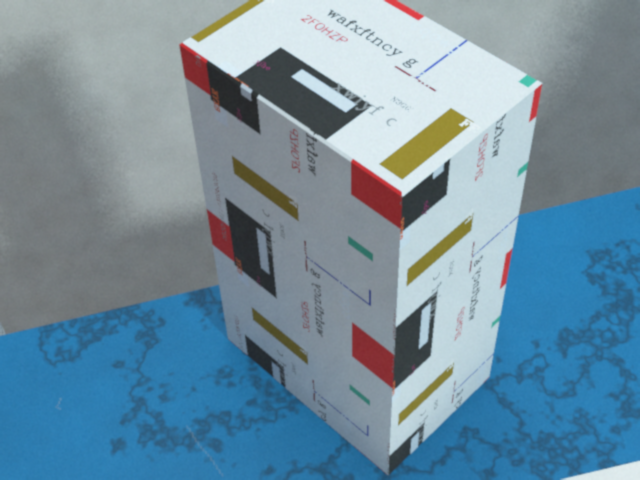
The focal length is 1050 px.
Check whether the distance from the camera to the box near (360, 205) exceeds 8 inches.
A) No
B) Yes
B
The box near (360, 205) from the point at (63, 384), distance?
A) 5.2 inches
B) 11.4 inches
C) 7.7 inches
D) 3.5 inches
C
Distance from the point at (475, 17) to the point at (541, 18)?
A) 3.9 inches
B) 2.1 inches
B
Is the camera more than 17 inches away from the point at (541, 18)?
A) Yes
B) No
A
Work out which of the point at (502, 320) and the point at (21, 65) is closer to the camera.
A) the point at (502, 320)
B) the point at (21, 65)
A
